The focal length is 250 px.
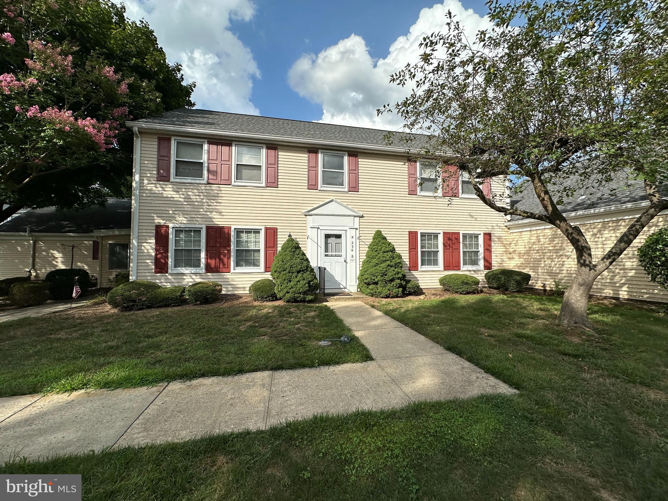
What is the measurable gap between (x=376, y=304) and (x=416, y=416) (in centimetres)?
509

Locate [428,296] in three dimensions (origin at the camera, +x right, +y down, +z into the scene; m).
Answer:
(3.35, 1.63, 8.80)

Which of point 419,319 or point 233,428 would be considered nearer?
point 233,428

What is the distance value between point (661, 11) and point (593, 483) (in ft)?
21.3

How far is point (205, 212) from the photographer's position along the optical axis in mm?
8453

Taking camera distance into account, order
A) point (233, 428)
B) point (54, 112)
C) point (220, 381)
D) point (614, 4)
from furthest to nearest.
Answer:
point (54, 112) → point (614, 4) → point (220, 381) → point (233, 428)

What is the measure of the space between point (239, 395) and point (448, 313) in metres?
5.33

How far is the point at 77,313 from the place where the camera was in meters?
6.71

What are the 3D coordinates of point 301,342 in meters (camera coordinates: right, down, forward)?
(-0.58, 1.62, 4.36)

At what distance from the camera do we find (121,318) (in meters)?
6.06

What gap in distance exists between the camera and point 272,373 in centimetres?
333

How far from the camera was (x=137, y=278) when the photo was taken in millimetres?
7953

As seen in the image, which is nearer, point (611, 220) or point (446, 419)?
point (446, 419)

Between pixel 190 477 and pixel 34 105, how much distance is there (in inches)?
406

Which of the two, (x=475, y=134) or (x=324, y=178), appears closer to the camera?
(x=475, y=134)

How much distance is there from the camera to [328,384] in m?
3.04

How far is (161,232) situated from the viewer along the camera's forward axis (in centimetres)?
813

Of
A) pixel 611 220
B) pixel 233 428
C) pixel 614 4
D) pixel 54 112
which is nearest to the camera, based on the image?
pixel 233 428

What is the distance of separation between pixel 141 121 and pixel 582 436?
38.6ft

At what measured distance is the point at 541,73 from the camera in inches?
170

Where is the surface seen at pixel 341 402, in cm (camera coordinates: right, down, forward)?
(8, 163, 265)

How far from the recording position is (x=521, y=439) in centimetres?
209

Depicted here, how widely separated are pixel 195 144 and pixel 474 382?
393 inches
